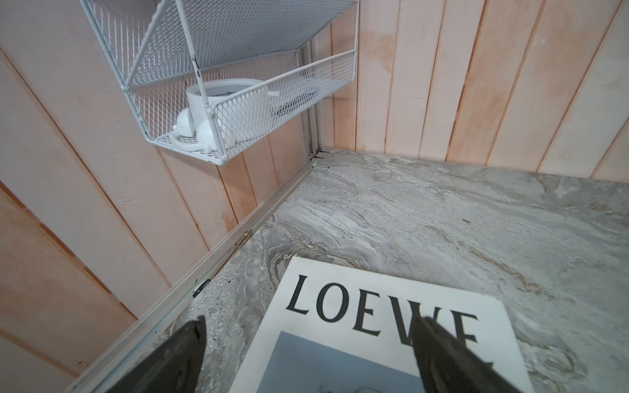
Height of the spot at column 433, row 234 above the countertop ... 0.000 m
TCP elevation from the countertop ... 0.112 m
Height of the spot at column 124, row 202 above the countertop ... 0.082 m
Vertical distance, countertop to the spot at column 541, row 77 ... 0.108 m
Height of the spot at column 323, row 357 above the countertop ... 0.045 m
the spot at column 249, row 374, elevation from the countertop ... 0.046 m
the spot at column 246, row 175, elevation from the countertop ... 0.019 m
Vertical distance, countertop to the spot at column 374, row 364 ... 0.046 m
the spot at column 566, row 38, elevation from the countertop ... 0.151 m
